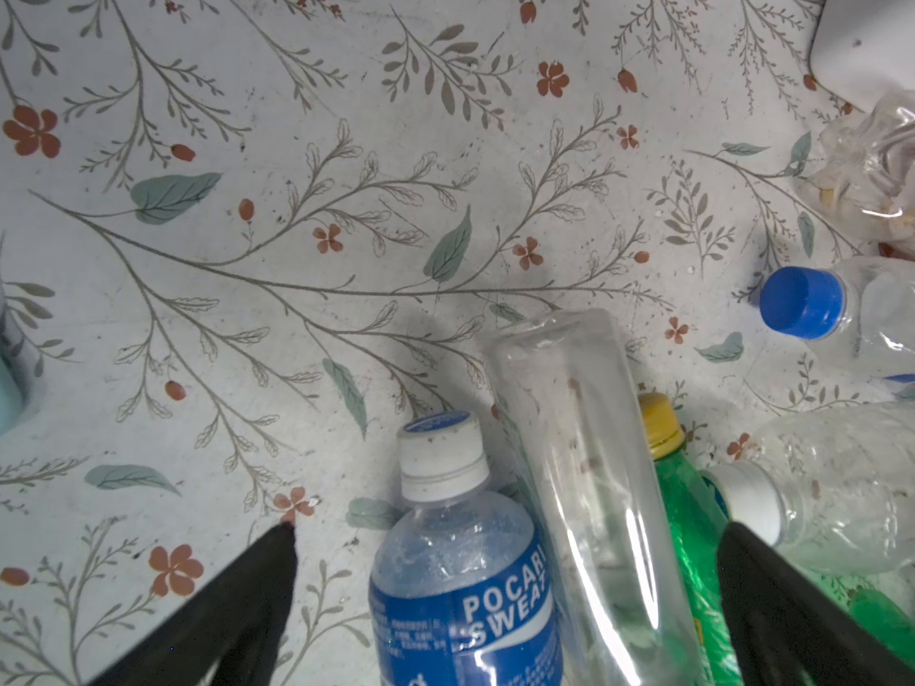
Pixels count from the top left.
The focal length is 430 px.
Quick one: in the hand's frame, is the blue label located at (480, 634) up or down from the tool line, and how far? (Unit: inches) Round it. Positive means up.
-2
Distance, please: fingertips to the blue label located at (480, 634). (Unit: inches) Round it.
2
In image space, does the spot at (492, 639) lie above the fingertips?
no
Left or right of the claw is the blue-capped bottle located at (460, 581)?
left
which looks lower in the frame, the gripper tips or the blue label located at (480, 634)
the blue label located at (480, 634)
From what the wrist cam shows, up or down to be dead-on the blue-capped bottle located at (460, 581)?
down
